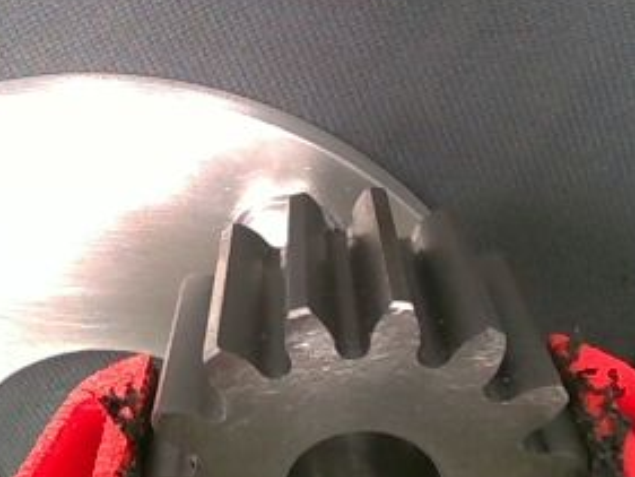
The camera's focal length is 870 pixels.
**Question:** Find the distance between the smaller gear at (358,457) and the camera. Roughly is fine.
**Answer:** Around 91 mm.

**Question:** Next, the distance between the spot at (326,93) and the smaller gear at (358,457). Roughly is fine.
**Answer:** Around 56 mm.

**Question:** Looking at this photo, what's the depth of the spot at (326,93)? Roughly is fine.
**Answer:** Around 127 mm.

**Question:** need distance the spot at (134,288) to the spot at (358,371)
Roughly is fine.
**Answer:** Around 65 mm.

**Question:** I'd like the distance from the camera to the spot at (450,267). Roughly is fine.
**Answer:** Around 85 mm.

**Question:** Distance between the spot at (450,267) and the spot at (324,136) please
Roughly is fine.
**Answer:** Around 47 mm.

